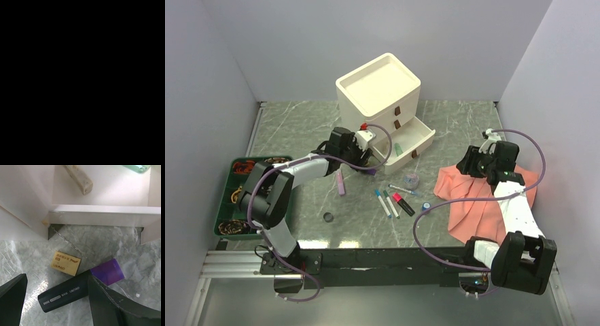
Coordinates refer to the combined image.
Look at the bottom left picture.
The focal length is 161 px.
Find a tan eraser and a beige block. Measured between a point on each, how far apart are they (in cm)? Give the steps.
Tan eraser: at (64, 263), depth ≈ 19.3 cm
Beige block: at (74, 177), depth ≈ 18.1 cm
Gap across the image ≈ 9.8 cm
Depth gap = 19.3 - 18.1 = 1.2 cm
Distance = sqrt(gap across the image^2 + depth gap^2) = sqrt(9.8^2 + 1.2^2) = 9.9 cm
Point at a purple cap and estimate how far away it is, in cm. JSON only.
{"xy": [109, 272], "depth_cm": 18.3}
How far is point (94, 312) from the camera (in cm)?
11.9
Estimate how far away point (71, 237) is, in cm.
20.5
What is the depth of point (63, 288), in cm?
19.3
